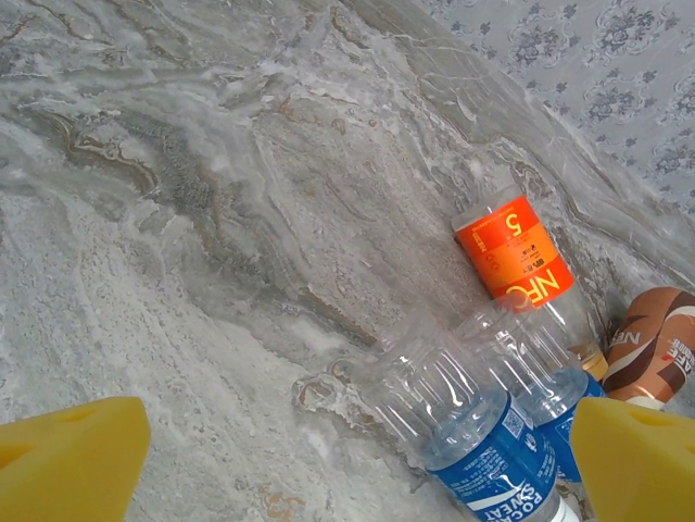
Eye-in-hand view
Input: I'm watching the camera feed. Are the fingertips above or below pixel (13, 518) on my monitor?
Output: Above.
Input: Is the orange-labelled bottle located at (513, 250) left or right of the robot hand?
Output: Right.
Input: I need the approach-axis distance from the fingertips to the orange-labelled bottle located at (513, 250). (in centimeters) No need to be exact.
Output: 21 centimeters.
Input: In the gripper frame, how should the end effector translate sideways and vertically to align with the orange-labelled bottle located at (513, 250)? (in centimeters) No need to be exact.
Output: Right: 11 centimeters, down: 5 centimeters.
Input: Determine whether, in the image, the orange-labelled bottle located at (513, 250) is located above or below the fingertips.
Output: Above.
